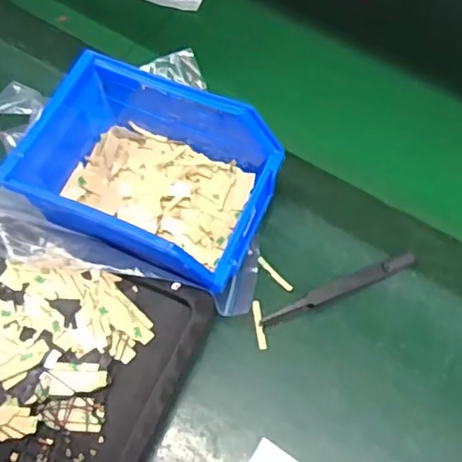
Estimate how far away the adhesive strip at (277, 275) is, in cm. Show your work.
Edge pixels: (257, 258), (292, 291)
Physical span parallel to the image plane ≈ 3.2 cm
Span in pixels = sqrt((292 - 257)^2 + (291 - 258)^2) = 48 px
Focal length ≈ 580 px
Distance from the camera = focal length * physical span / span in pixels = 580 * 3.2 / 48 = 38.7 cm
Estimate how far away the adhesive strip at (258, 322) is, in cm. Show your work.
Edge pixels: (254, 300), (263, 351)
Physical span parallel to the image plane ≈ 3.3 cm
Span in pixels = sqrt((263 - 254)^2 + (351 - 300)^2) = 52 px
Distance from the camera = focal length * physical span / span in pixels = 580 * 3.3 / 52 = 36.8 cm
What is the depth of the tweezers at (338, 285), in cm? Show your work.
Edge pixels: (261, 324), (413, 255)
Physical span parallel to the image plane ≈ 10.9 cm
Span in pixels = sqrt((413 - 261)^2 + (324 - 255)^2) = 167 px
Distance from the camera = focal length * physical span / span in pixels = 580 * 10.9 / 167 = 37.9 cm
